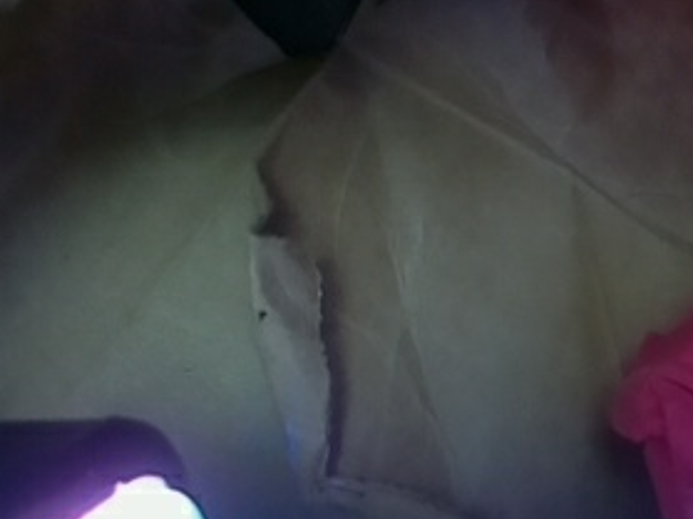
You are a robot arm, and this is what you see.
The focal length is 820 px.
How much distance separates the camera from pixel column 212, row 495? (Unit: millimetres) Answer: It's 107 millimetres away.
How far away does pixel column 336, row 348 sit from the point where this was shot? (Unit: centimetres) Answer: Roughly 10 centimetres from the viewpoint.
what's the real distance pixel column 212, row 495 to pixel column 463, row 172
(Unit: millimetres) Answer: That's roughly 52 millimetres.
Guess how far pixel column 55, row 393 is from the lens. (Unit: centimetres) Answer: 11 centimetres or so.
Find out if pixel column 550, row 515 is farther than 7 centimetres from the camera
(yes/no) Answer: Yes
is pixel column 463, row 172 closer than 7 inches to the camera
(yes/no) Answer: Yes
